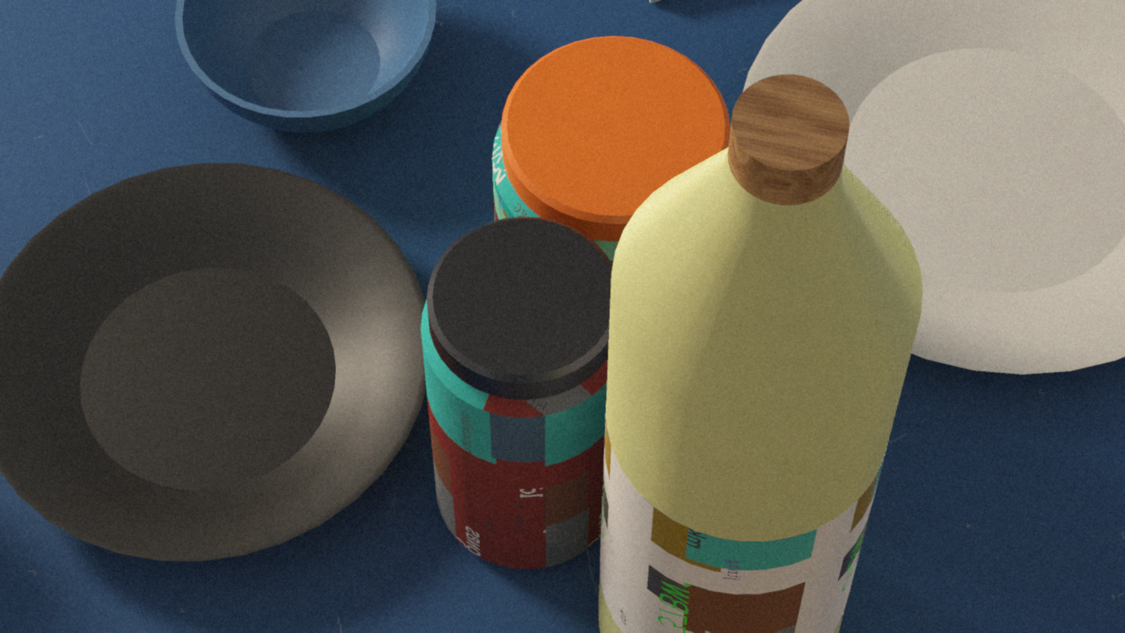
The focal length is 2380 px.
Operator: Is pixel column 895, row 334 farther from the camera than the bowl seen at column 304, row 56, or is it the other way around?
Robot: The bowl seen at column 304, row 56.
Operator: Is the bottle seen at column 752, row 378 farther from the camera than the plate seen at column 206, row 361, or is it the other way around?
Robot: The plate.
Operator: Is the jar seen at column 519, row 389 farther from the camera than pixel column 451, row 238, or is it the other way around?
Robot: Pixel column 451, row 238.
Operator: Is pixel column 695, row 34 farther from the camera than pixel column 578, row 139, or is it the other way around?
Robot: Pixel column 695, row 34.
